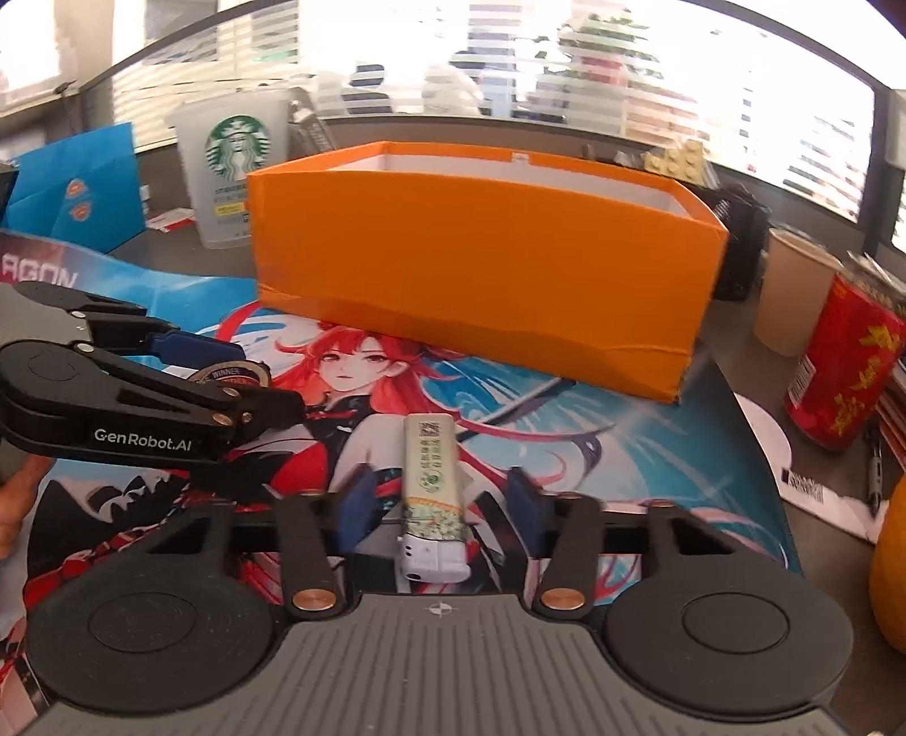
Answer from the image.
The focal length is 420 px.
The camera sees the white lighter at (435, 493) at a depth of 15 centimetres.
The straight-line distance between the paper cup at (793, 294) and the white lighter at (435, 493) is 33 centimetres.
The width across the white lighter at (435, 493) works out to 2 centimetres.
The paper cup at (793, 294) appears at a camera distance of 25 centimetres.
